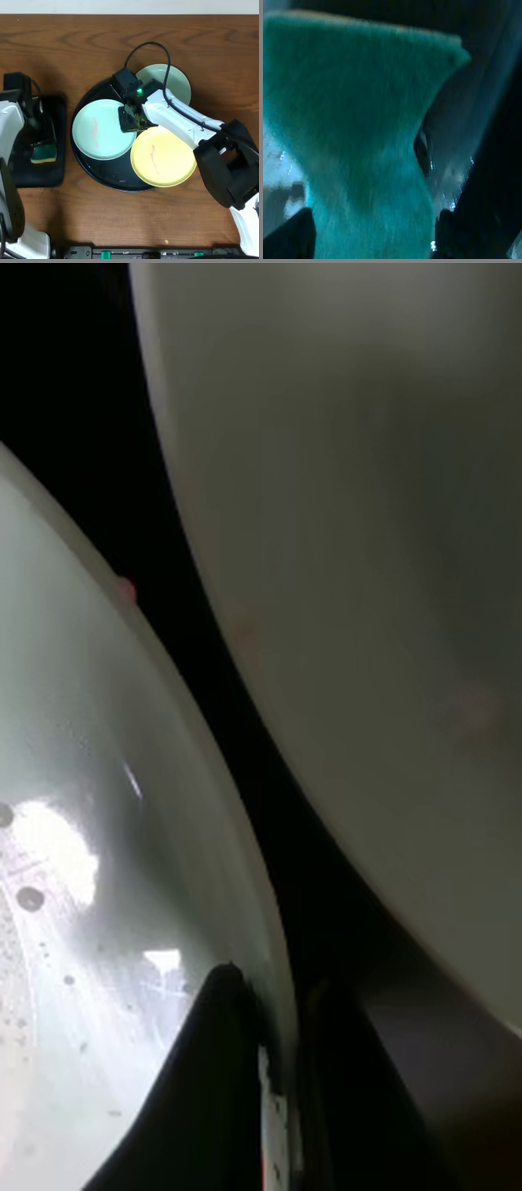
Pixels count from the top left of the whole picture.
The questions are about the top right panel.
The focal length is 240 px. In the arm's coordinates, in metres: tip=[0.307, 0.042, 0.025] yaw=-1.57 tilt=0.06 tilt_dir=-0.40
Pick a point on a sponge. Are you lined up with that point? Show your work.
Sponge: pixel (358, 128)
Where the gripper would land: (372, 208)
Error right in the picture: about -0.006 m
Error up in the picture: about 0.036 m
Picture right, in the arm's axes = (cos(yaw), sin(yaw)) = (cos(-1.57), sin(-1.57)) = (0.001, -1.000)
Picture up, in the arm's axes = (-sin(yaw), cos(yaw)) = (1.000, 0.001)
Move = error right * picture right + error up * picture up = -0.006 * (0.001, -1.000) + 0.036 * (1.000, 0.001) = (0.036, 0.006) m
New position = tip + move = (0.307, 0.042) + (0.036, 0.006) = (0.343, 0.048) m
Length of the move = sqrt(0.036^2 + 0.006^2) = 0.036 m
Lined up (within 0.02 m)? 0.036 >= 0.02, so no
